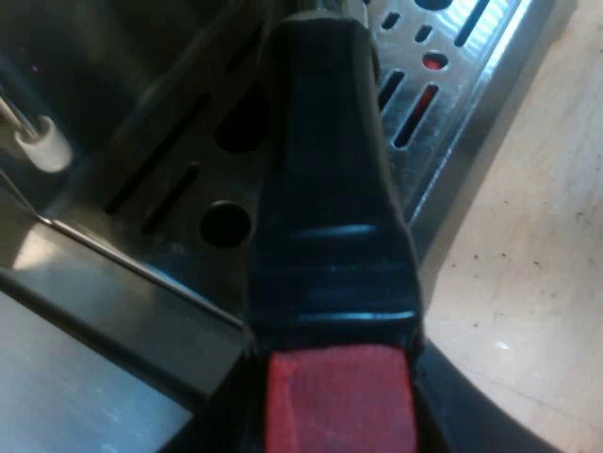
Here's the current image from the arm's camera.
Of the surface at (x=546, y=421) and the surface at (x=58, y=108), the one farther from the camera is the surface at (x=546, y=421).
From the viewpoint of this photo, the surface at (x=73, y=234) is 8.0 inches away.
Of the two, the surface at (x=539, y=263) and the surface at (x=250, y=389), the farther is the surface at (x=539, y=263).
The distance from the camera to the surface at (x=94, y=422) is 7.1 inches.
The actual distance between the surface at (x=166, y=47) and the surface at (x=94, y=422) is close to 5.6 inches.
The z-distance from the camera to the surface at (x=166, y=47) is 9.0 inches.
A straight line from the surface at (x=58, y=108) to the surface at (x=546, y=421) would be 8.5 inches long.
